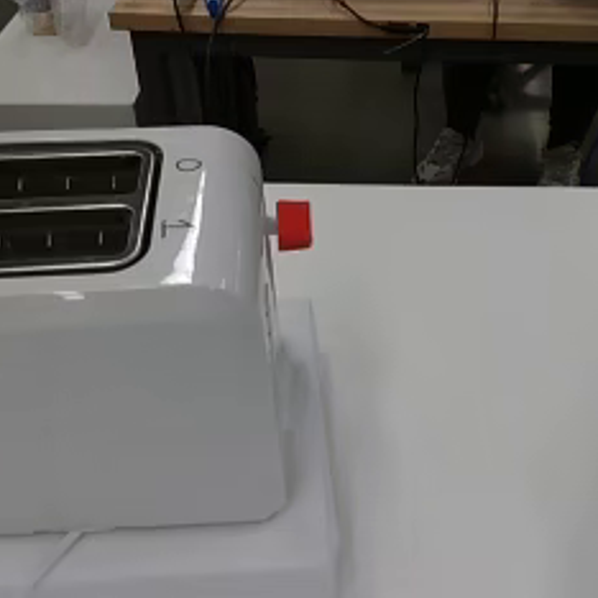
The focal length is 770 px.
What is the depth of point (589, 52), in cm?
121.1
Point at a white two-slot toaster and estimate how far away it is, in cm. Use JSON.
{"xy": [72, 297], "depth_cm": 33.5}
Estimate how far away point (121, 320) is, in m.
0.340
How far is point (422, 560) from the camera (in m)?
0.471
